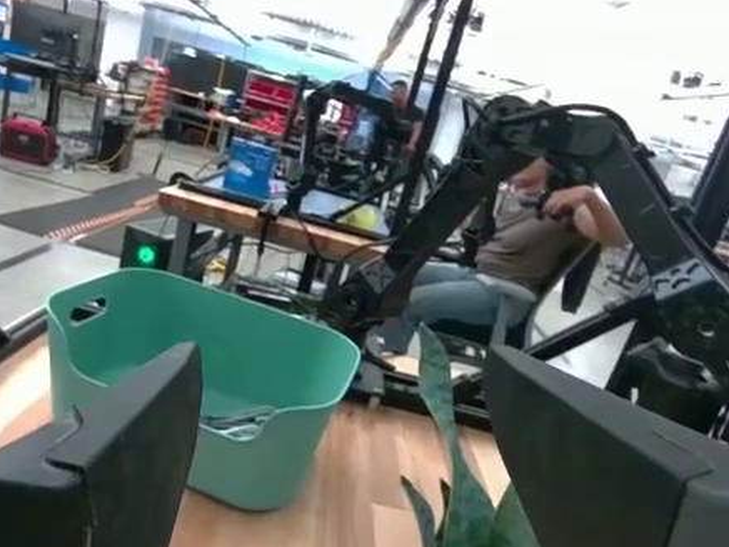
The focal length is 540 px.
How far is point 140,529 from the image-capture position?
0.235 feet

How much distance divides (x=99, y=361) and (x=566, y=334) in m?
0.56

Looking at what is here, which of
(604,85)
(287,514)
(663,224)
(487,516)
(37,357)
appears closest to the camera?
(487,516)

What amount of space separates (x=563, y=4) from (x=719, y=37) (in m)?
1.21

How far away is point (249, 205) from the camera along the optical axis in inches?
71.72

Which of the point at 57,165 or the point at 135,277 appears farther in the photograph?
the point at 57,165

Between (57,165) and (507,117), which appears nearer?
(507,117)

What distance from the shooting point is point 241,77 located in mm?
5143

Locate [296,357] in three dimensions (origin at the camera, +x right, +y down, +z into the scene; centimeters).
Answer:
(-7.6, 9.3, 59.0)

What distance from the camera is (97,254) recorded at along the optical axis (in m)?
3.36

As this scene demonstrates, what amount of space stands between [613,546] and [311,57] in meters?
5.41

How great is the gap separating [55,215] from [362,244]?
10.298 ft

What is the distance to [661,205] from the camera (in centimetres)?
52.2

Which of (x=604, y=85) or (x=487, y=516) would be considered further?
(x=604, y=85)

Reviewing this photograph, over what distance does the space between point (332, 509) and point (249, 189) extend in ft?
5.37

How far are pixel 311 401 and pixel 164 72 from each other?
5.33 metres

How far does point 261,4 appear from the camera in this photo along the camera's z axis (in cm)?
491.9

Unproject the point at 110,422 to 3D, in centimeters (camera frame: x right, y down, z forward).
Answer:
(-3.3, 2.0, 6.7)

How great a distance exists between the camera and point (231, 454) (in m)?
0.44

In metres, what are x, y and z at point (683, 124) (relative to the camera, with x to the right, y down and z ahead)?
(2.644, -1.249, 4.784)

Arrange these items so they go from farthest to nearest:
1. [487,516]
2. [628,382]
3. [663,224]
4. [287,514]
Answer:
[628,382] → [663,224] → [287,514] → [487,516]

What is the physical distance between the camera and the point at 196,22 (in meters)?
5.00

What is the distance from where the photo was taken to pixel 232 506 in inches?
17.92
